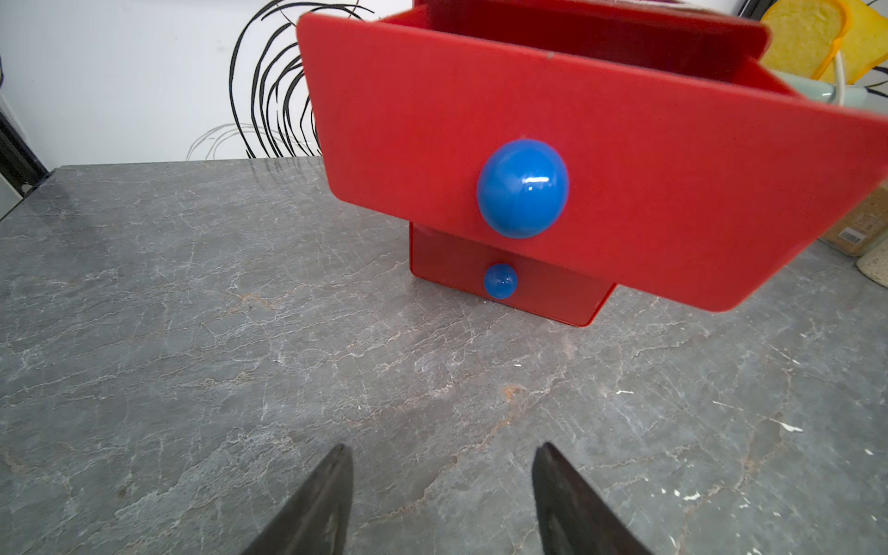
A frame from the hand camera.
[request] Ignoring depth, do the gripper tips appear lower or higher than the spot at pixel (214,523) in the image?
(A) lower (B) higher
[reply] (B) higher
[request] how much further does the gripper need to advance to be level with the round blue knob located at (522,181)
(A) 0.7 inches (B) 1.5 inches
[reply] (B) 1.5 inches
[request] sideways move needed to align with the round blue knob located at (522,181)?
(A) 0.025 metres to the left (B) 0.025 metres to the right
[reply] (B) 0.025 metres to the right
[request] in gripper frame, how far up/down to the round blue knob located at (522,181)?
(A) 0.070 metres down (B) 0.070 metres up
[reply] (B) 0.070 metres up
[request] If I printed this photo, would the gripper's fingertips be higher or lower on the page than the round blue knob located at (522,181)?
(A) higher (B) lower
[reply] (B) lower
